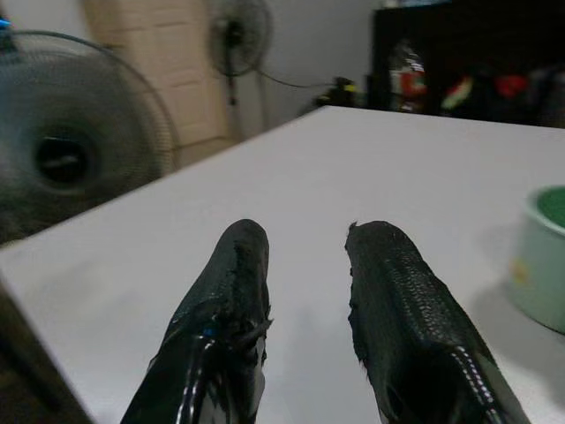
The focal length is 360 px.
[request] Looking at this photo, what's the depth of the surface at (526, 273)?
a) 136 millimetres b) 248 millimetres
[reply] b)
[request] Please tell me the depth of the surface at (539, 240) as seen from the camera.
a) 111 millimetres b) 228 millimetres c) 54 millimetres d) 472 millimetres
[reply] b)
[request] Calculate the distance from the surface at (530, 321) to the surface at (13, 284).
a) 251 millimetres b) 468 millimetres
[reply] b)
